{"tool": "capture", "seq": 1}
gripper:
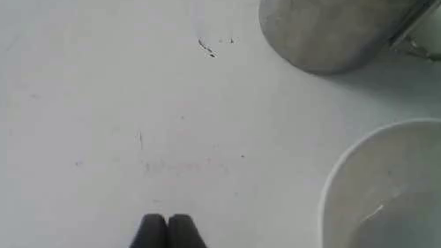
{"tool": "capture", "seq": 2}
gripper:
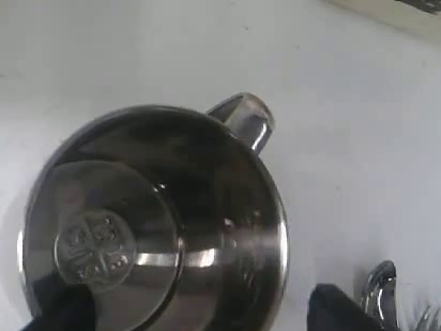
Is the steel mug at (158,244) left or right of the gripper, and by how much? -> Left by 17 mm.
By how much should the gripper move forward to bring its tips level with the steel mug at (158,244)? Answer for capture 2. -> About 104 mm.
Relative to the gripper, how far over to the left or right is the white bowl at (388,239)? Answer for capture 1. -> Right by 114 mm.
